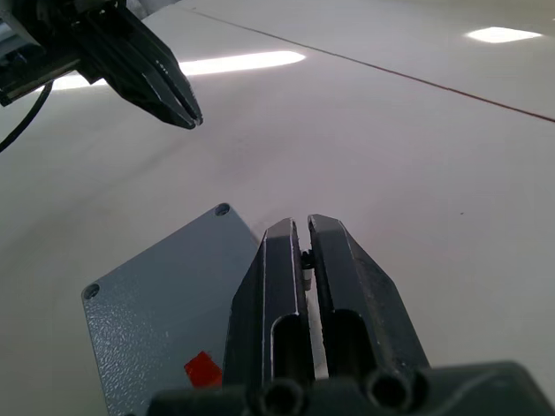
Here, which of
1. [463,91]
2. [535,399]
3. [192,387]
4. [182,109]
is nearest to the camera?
[535,399]

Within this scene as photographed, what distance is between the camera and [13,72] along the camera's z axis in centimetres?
16.9

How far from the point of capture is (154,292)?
128 mm

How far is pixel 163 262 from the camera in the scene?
13.7cm

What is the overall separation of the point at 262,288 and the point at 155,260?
3.27 inches

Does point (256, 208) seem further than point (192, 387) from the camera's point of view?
Yes

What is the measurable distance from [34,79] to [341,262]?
190 mm

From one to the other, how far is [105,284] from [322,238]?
98 mm

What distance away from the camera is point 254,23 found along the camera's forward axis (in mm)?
423

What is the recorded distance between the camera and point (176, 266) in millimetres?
134

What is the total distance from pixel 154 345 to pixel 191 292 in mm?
21

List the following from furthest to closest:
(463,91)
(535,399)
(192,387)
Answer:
1. (463,91)
2. (192,387)
3. (535,399)

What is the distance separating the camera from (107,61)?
0.538ft

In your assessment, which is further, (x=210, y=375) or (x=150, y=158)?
(x=150, y=158)

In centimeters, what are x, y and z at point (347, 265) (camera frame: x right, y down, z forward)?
(1.5, 1.2, 7.3)

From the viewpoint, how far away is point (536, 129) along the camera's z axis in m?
0.216

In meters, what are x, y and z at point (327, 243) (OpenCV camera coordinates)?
(0.012, 0.008, 0.080)

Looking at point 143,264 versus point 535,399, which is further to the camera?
point 143,264

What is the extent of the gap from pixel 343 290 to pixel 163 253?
9.4 cm

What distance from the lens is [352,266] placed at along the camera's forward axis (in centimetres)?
7.2

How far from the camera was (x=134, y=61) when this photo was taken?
161mm

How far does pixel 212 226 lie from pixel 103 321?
53 millimetres

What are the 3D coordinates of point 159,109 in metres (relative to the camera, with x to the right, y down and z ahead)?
(-0.056, -0.046, 0.163)
